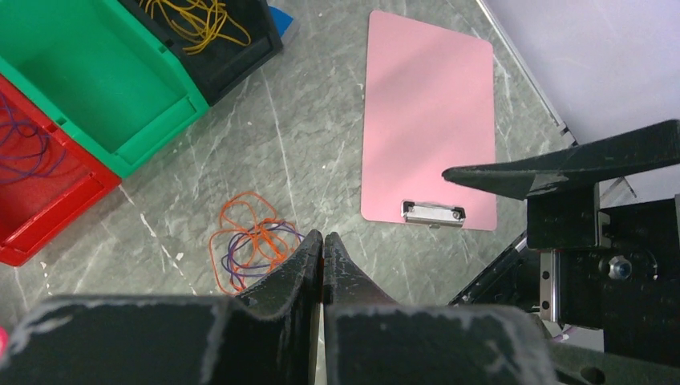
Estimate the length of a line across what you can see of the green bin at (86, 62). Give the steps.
Physical size ≈ 12.1 cm
Opposite edges: (48, 116), (135, 20)
Apparent size = √((135 − 48)² + (116 − 20)²) = 130 px
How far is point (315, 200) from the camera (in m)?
0.444
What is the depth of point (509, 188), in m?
0.227
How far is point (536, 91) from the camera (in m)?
0.597
